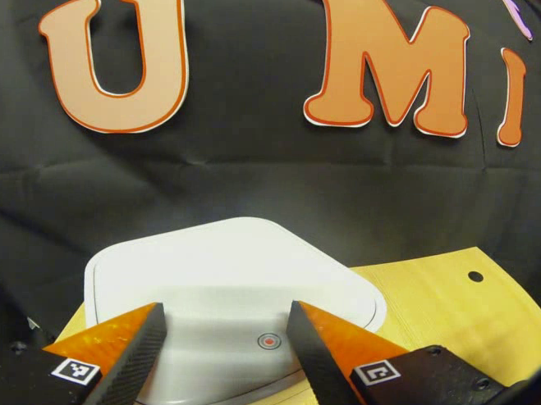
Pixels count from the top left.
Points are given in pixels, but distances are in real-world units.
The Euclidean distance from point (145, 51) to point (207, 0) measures 13.7 cm.
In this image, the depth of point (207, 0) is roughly 28.4 cm.
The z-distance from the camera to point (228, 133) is 41.1 cm.
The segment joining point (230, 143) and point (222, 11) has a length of 25.4 cm.
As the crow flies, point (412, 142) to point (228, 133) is 35.7 cm.
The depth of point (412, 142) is 46.1 cm.
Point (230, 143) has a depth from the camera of 42.2 cm.
